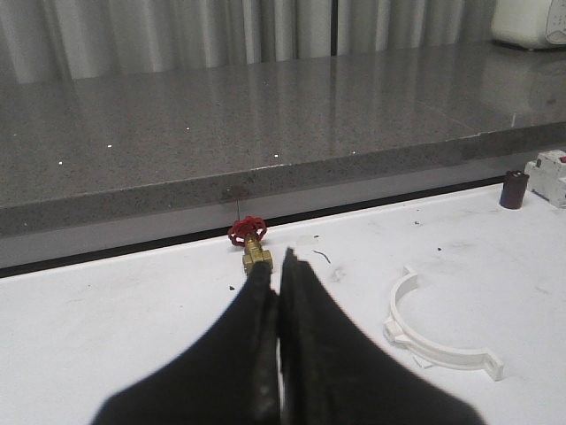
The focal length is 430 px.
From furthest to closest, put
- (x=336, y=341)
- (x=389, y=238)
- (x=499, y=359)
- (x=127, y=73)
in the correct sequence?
(x=127, y=73) → (x=389, y=238) → (x=499, y=359) → (x=336, y=341)

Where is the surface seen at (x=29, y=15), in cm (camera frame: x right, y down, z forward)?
(-57.5, -40.1, 98.8)

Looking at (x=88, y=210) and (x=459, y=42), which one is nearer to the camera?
(x=88, y=210)

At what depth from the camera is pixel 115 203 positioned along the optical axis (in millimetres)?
550

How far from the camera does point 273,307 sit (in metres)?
0.10

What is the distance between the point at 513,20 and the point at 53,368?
1.27 metres

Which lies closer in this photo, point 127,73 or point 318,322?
point 318,322

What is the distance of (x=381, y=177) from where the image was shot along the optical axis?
64.8 cm

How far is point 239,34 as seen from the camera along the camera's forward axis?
1156 mm

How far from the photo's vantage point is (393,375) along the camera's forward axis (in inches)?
2.72

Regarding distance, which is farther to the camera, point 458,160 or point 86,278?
point 458,160

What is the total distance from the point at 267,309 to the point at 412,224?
55.4 centimetres

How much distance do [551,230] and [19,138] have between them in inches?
32.06

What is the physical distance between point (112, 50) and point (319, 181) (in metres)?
0.76

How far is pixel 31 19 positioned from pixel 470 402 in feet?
3.67

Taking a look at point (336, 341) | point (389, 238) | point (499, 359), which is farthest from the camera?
point (389, 238)

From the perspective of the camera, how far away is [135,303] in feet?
1.64

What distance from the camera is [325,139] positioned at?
66.5 cm

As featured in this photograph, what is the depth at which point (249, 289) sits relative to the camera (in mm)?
106

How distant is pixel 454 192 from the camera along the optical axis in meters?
0.70

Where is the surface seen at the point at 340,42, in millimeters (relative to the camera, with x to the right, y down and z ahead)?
(157, -422, 1219)

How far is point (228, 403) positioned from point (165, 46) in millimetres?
1166

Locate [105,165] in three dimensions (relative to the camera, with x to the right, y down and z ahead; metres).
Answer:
(-0.249, -0.039, 0.610)
